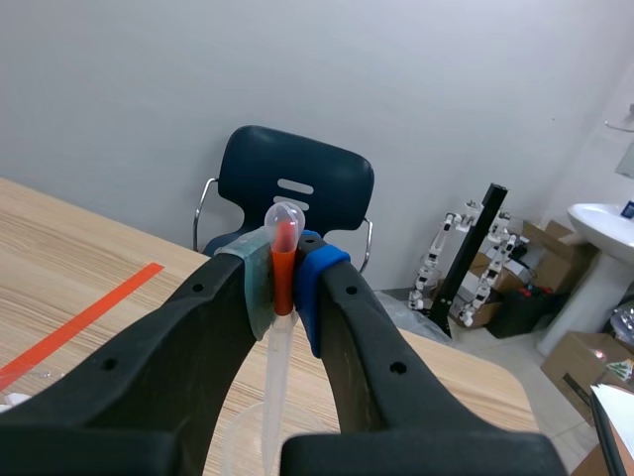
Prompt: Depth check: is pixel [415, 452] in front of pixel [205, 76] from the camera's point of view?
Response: yes

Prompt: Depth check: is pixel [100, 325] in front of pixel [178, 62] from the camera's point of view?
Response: yes

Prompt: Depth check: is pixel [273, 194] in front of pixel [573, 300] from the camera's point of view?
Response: yes

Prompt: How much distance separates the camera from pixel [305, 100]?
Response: about 123.1 cm

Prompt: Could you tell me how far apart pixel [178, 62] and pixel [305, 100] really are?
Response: about 38.7 cm

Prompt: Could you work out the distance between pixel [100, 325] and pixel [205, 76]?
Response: about 86.6 cm

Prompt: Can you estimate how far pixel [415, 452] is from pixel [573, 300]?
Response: about 227.7 cm

